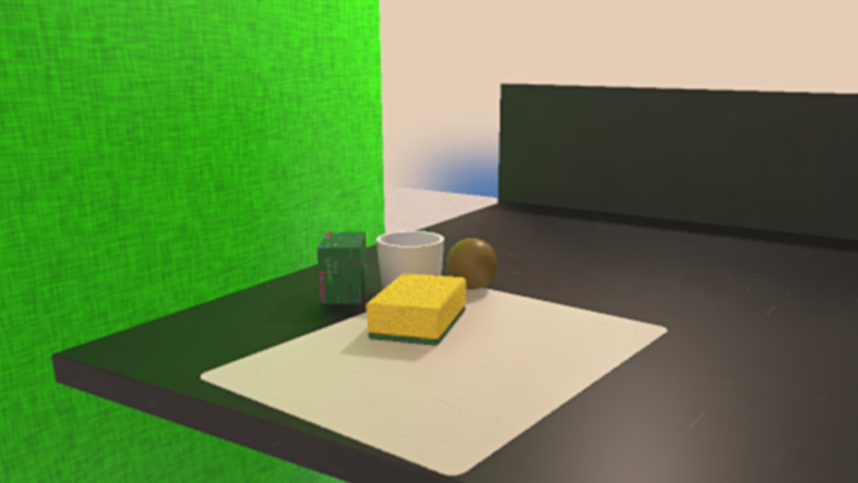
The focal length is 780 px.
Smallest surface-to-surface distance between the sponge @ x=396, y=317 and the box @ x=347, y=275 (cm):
4.3 centimeters
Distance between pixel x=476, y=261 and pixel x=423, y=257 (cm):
6.0 centimeters
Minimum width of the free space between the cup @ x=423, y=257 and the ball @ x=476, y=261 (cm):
0.7 centimeters
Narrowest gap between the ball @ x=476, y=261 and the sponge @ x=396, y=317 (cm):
5.1 centimeters
